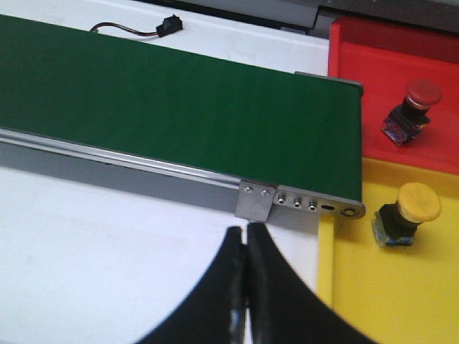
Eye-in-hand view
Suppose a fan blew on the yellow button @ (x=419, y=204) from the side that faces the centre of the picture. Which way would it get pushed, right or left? Right.
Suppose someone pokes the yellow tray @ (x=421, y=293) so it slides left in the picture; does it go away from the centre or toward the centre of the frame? Toward the centre.
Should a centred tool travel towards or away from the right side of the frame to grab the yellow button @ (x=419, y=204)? Towards.
